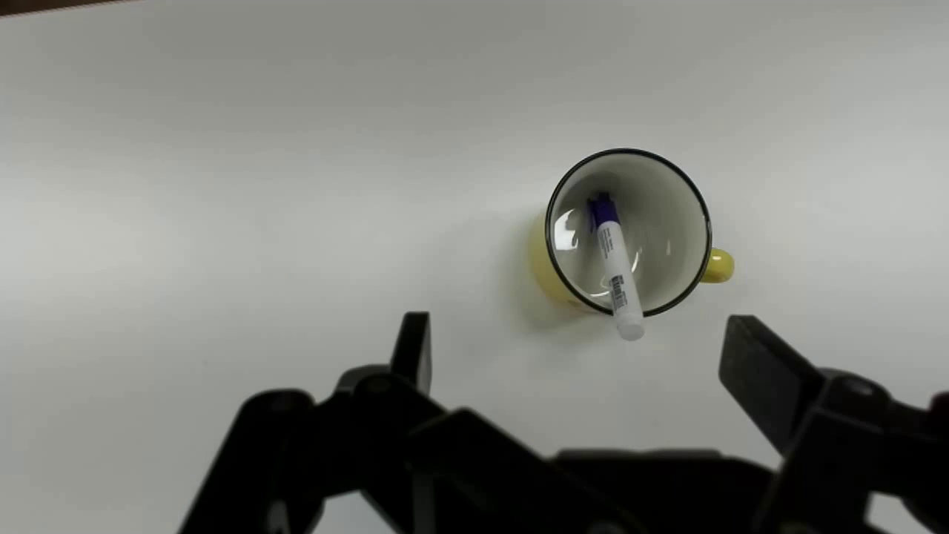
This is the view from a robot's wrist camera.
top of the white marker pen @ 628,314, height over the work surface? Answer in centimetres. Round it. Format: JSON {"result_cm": 11}
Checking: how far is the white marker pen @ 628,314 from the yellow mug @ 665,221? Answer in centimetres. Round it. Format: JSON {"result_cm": 9}
